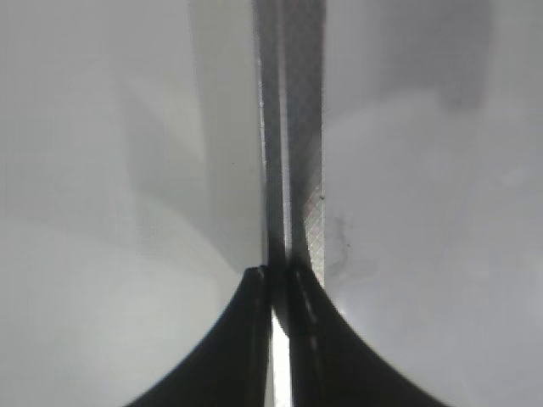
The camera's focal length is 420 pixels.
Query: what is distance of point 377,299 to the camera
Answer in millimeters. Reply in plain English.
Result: Point 377,299 has a depth from the camera of 146 mm.
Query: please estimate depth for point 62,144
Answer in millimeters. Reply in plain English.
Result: In camera coordinates, point 62,144 has a depth of 120 mm.
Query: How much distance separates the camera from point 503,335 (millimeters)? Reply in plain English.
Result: From the lens, point 503,335 is about 151 mm away.
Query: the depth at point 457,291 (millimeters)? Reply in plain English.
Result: The camera is separated from point 457,291 by 144 mm.
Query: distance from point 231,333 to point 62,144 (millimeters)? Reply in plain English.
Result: Going straight from point 231,333 to point 62,144 covers 76 mm.
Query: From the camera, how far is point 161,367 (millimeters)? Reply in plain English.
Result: The distance from the camera to point 161,367 is 149 mm.
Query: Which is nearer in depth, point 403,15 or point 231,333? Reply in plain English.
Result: Comparing point 403,15 with point 231,333, the nearer to the camera is point 231,333.
